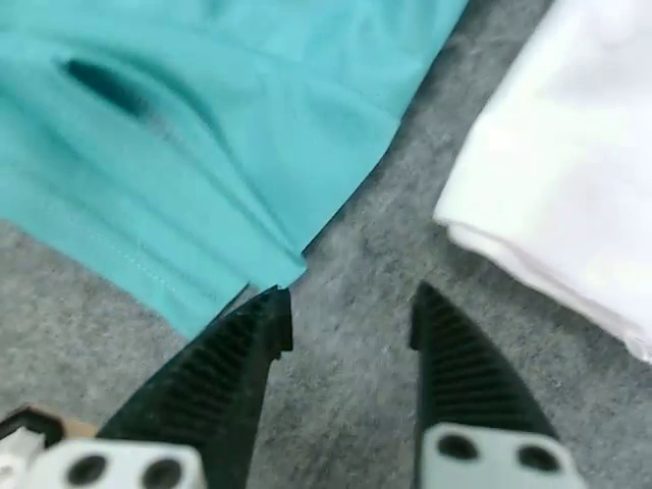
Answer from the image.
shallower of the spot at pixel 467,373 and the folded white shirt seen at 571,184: The spot at pixel 467,373
